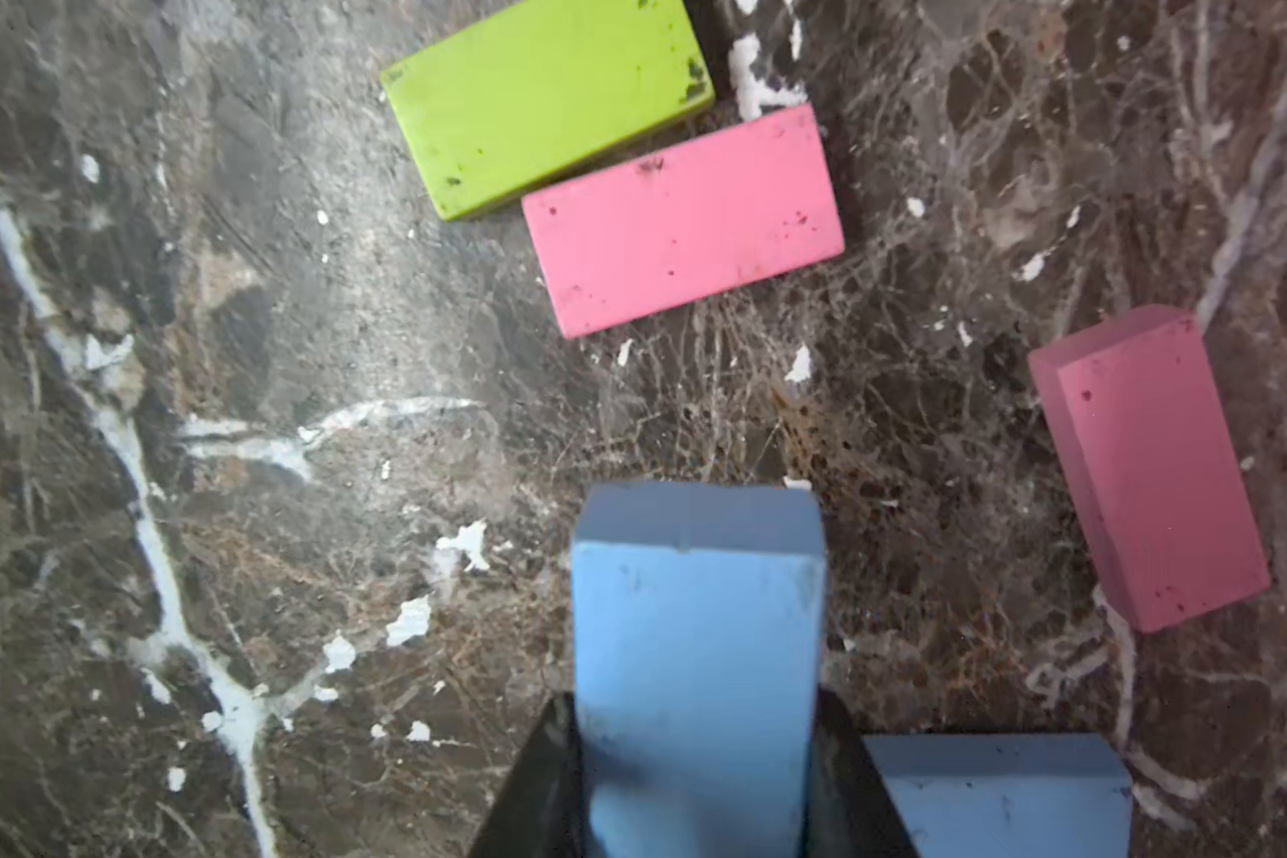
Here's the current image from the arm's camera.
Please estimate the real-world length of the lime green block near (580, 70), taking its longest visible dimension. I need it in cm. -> 5.9
